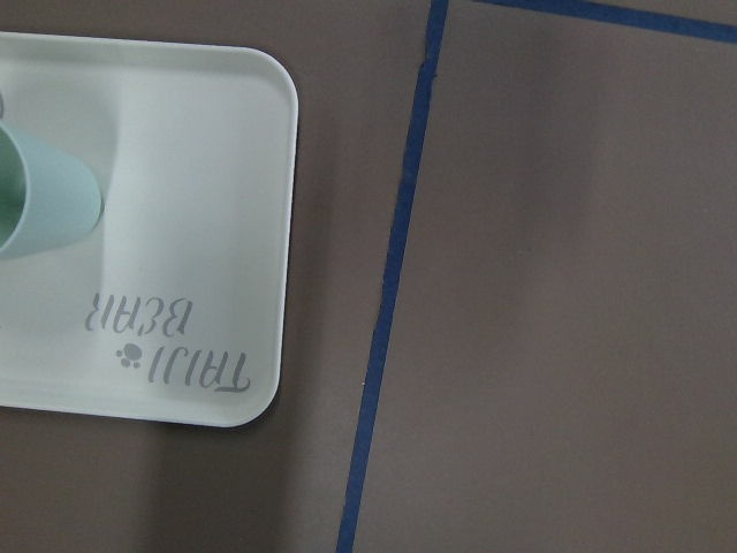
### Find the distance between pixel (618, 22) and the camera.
~310 mm

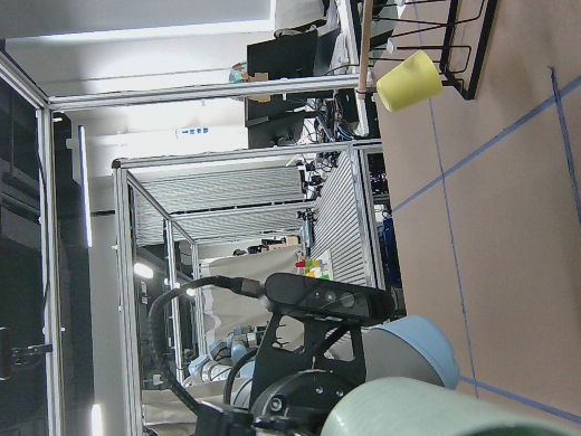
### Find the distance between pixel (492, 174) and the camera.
~822 mm

